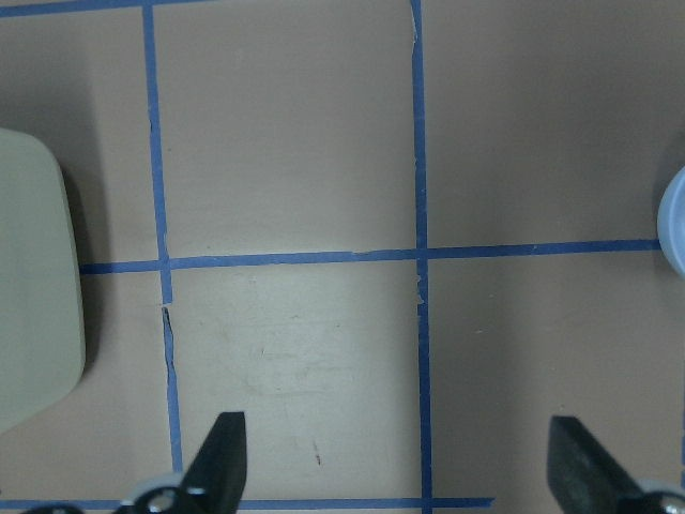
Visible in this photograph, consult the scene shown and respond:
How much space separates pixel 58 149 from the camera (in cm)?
46.7

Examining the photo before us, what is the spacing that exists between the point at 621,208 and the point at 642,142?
59 millimetres

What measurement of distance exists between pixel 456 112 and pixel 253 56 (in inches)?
7.47

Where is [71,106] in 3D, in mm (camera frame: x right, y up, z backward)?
(-256, 143, -463)

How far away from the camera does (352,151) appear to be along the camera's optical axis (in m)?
0.451

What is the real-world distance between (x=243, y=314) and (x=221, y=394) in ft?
0.272

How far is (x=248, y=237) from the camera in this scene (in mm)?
463

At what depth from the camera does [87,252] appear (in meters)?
0.475

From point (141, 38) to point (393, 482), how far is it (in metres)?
0.478

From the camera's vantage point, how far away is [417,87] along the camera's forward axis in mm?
442

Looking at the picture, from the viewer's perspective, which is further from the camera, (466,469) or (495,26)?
(466,469)

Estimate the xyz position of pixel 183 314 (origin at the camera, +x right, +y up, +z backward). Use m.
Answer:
(-0.154, -0.053, -0.475)

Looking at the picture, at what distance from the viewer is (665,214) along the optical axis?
413 mm

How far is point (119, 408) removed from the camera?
489 millimetres

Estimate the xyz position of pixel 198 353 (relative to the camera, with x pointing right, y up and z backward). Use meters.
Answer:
(-0.141, -0.091, -0.478)

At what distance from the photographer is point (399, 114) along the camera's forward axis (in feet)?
1.460

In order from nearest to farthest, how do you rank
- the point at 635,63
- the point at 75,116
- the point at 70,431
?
the point at 635,63
the point at 75,116
the point at 70,431

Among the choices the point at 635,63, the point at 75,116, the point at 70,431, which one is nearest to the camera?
the point at 635,63

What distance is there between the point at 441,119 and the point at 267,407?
0.315 meters

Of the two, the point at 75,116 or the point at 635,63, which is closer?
the point at 635,63

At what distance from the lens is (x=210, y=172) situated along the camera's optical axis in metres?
0.461

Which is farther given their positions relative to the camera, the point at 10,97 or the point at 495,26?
the point at 10,97

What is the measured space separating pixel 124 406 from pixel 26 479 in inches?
5.31
